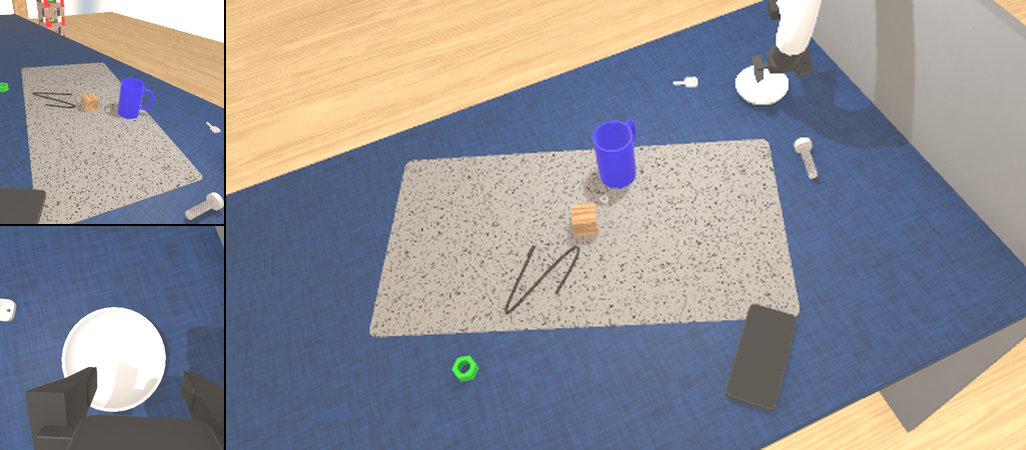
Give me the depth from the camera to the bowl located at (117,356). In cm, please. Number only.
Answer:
18.2
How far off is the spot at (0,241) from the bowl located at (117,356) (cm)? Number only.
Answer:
20.0
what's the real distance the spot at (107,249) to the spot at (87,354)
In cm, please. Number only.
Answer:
13.2
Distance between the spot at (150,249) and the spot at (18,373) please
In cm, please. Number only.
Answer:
21.1
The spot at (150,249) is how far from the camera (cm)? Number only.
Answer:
19.9
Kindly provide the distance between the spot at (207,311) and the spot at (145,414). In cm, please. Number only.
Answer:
14.0
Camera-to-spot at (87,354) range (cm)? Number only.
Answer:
18.4
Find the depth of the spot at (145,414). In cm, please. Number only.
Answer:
17.6
